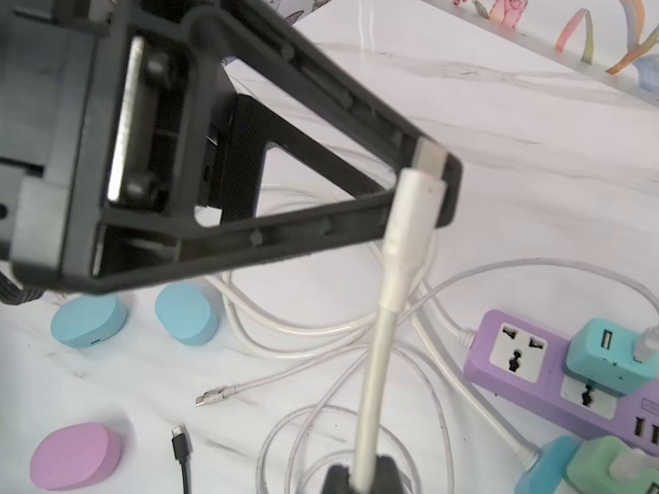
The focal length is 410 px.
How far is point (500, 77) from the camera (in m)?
0.504
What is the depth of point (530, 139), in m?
0.447
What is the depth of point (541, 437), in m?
0.297
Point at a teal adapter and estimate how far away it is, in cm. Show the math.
Location: (600, 355)
Opposite edges: (602, 387), (625, 328)
Span in the image = sqrt((625 - 602)**2 + (387 - 328)**2) = 63 px
Real span ~ 3.8 cm
Distance from the camera = focal length * real span / span in the image = 410 * 3.8 / 63 = 24.7 cm
